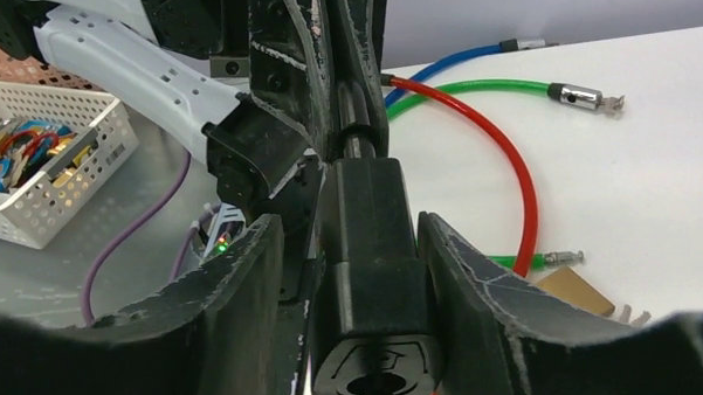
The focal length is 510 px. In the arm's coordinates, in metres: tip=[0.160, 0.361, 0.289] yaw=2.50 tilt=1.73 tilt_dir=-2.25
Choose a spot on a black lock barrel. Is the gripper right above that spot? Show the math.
Black lock barrel: pixel (371, 281)
Going straight down, the gripper lands: below the picture
Gap right in the picture ≈ 0.010 m
Gap up in the picture ≈ -0.040 m (measured parallel to the ground, though from here the point appears above the landing spot)
Picture right, in the arm's axes = (cos(yaw), sin(yaw)) = (cos(2.50), sin(2.50)) = (-0.801, 0.598)
Picture up, in the arm's axes = (-sin(yaw), cos(yaw)) = (-0.598, -0.801)
Move = gap right · picture right + gap up · picture up = 0.010 · (-0.801, 0.598) + (-0.040) · (-0.598, -0.801) = (0.016, 0.038) m
New position = tip + move = (0.160, 0.361) + (0.016, 0.038) = (0.176, 0.399) m
Length of the move = √(0.016² + 0.038²) = 0.041 m
Lined up (within 0.02 m)? 0.041 ≥ 0.02, so no
